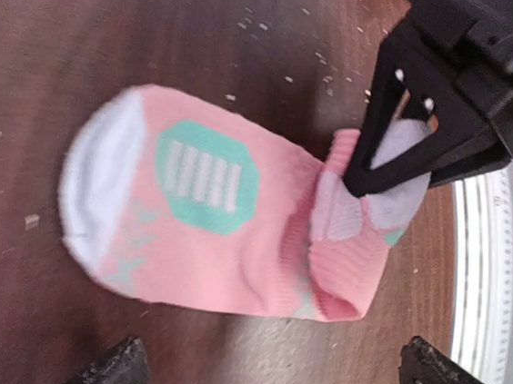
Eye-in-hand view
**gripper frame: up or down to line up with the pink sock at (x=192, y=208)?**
Up.

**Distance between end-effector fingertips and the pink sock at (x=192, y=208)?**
6.9 centimeters.

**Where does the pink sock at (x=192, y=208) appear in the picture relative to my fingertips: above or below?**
Above.

